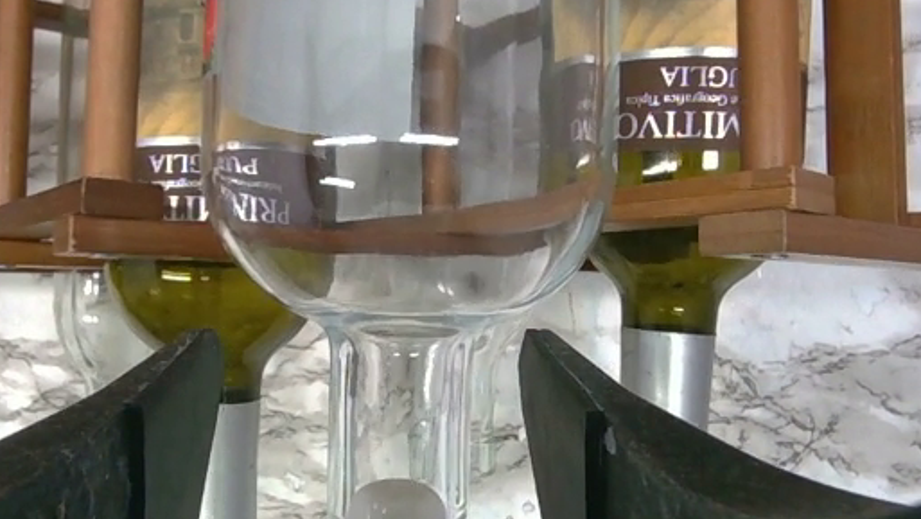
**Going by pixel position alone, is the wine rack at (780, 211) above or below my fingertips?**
above

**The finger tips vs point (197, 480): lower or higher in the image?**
higher

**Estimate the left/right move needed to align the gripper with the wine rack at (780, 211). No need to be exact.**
right: 0.08 metres

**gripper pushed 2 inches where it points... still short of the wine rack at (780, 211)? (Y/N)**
N

